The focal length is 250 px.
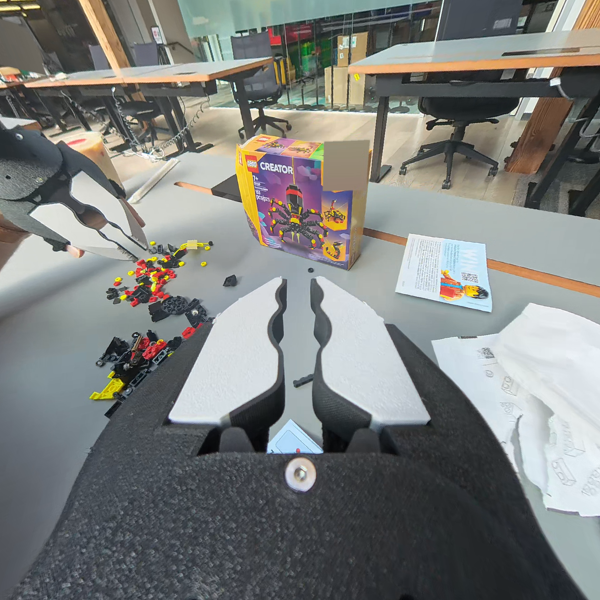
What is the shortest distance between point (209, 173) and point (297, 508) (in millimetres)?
737

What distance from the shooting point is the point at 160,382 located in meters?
0.07

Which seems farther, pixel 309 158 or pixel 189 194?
pixel 189 194

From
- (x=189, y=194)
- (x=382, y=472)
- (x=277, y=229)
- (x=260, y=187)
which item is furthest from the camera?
(x=189, y=194)

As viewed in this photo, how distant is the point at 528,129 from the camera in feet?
5.61

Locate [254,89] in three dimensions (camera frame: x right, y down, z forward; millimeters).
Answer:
(-519, -2397, 2871)

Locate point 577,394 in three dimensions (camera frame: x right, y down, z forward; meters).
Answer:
(0.192, 0.065, 0.175)

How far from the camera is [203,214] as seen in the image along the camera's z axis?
1.654ft

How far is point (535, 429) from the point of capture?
0.654 feet

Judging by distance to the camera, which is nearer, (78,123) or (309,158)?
(309,158)

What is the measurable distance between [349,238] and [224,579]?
310mm

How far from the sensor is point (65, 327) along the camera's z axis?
1.099 feet

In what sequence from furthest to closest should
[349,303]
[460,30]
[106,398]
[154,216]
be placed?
1. [460,30]
2. [154,216]
3. [106,398]
4. [349,303]

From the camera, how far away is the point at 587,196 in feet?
4.60

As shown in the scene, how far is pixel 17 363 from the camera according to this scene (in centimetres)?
30.4

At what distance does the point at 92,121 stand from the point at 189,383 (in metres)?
6.43

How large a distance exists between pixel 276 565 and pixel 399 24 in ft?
13.72

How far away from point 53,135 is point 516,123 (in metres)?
6.67

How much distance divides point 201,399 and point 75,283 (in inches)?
18.43

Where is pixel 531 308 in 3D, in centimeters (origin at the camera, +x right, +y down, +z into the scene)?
(20.9, 0.8, 22.8)

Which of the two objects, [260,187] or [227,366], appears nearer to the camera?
[227,366]

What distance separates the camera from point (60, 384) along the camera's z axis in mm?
280

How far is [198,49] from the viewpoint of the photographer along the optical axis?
4151mm
